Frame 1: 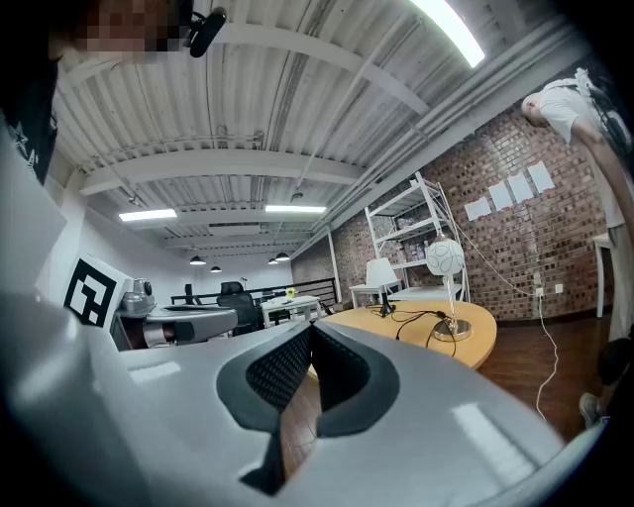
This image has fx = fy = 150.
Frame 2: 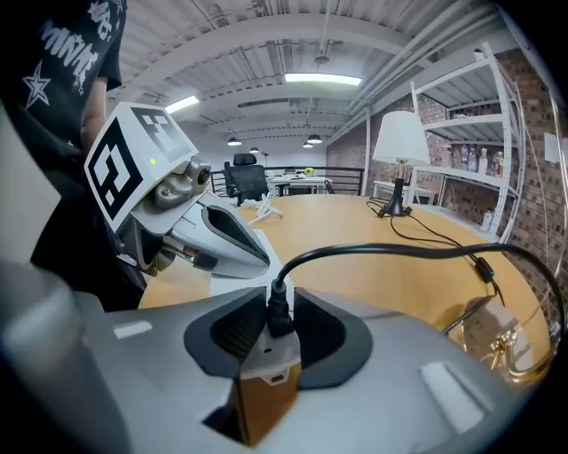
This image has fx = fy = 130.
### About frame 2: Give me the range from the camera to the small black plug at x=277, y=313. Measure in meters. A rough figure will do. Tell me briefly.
0.1 meters, roughly.

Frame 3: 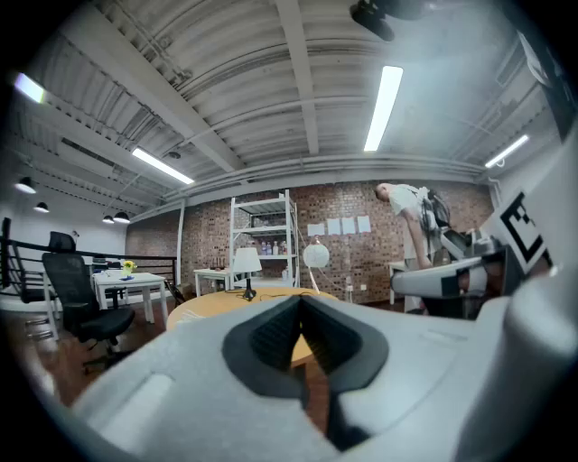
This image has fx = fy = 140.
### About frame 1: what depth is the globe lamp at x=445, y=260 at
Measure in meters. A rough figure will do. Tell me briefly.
Looks like 0.4 meters.

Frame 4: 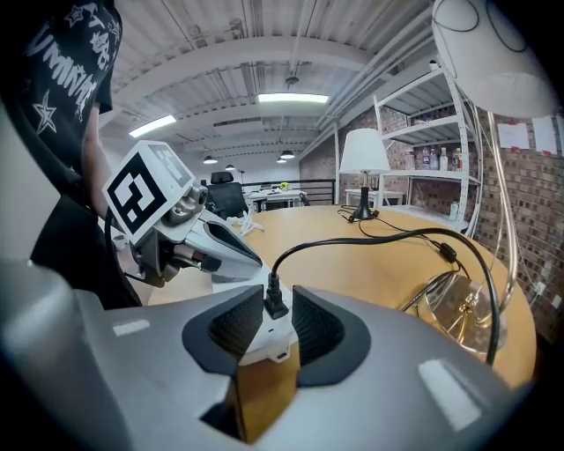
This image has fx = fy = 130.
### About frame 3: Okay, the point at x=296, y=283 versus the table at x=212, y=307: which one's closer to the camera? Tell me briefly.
the table at x=212, y=307

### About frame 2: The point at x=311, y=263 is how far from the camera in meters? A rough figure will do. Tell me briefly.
About 0.2 meters.

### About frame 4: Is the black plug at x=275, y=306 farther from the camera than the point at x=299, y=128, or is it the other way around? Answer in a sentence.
The point at x=299, y=128 is more distant.

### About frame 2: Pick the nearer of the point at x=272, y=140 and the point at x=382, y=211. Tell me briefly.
The point at x=382, y=211, it seems.

